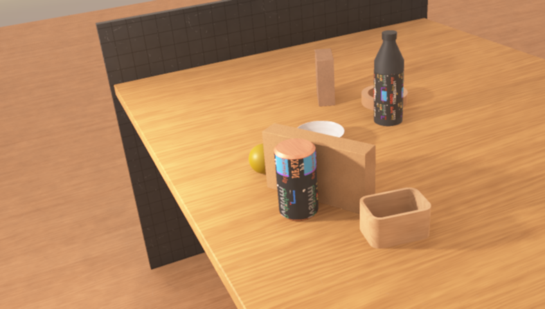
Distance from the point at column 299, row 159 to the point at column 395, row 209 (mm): 177
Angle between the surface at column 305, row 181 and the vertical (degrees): 0
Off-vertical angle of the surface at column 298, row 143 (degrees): 90
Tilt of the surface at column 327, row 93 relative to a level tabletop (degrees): 90
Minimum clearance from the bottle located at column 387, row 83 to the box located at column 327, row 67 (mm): 114
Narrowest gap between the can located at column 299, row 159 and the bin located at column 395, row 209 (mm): 78
